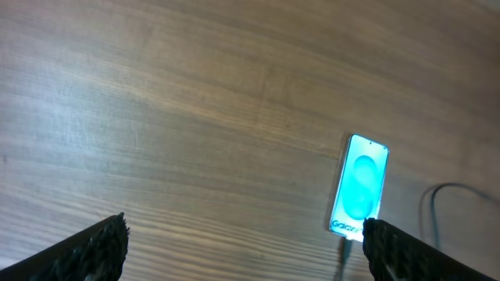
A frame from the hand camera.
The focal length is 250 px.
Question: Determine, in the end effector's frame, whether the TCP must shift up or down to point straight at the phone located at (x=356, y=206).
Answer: Down.

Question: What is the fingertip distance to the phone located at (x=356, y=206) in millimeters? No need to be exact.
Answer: 311 mm.

